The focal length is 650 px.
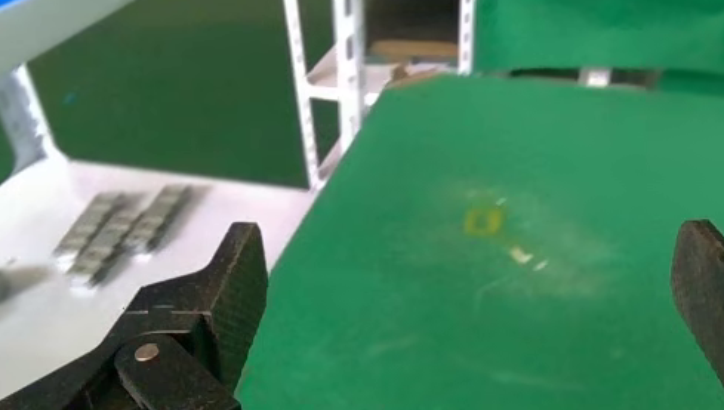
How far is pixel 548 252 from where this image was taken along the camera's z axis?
0.532 meters

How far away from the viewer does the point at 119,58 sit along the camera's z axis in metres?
2.679

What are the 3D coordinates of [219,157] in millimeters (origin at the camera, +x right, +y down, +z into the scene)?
(-444, -151, 2091)

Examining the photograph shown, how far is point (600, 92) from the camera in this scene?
2.442 feet

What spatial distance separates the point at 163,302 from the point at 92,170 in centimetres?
81.7

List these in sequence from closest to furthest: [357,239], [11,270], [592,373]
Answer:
1. [592,373]
2. [357,239]
3. [11,270]

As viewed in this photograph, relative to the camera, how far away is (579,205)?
0.579m

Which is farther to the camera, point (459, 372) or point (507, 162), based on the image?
point (507, 162)

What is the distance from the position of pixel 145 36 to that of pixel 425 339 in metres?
2.696

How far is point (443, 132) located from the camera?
27.09 inches

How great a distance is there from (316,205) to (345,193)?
0.031 m

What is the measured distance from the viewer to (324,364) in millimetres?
451

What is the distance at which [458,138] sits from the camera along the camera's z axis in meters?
0.676

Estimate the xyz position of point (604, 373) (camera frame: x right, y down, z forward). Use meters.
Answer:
(0.168, 0.117, 0.432)

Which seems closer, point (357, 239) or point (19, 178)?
point (357, 239)

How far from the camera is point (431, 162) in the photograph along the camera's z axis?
25.40 inches

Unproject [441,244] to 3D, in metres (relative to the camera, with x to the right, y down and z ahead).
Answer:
(0.069, 0.034, 0.545)

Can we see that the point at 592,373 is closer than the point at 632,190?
Yes

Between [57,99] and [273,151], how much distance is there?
0.917 m

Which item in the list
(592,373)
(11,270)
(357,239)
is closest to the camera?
(592,373)

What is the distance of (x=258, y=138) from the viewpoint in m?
2.161

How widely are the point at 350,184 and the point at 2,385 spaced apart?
0.356 m

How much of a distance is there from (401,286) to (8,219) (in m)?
0.537
